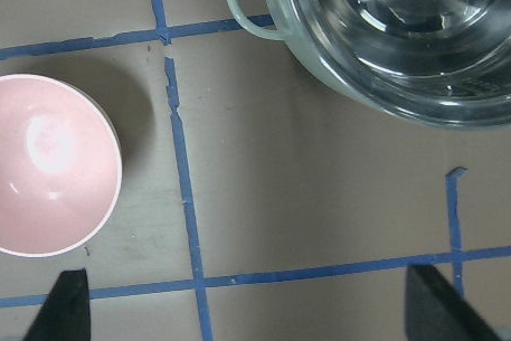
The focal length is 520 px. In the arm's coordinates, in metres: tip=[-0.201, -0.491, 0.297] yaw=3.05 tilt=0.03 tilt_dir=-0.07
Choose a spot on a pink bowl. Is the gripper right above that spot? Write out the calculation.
Pink bowl: pixel (27, 154)
Where the gripper would land: (231, 121)
Gap right in the image ≈ -0.183 m
Gap up in the image ≈ -0.027 m
Image right, in the arm's axes = (cos(yaw), sin(yaw)) = (cos(3.05), sin(3.05)) = (-0.996, 0.091)
Image up, in the arm's axes = (-sin(yaw), cos(yaw)) = (-0.091, -0.996)
Move = gap right · image right + gap up · image up = -0.183 · (-0.996, 0.091) + (-0.027) · (-0.091, -0.996) = (0.185, 0.010) m
Target = tip + move = (-0.201, -0.491) + (0.185, 0.010) = (-0.016, -0.481) m
Distance to move = √(0.185² + 0.010²) = 0.185 m
Lined up (within 0.02 m)? 0.185 ≥ 0.02, so no
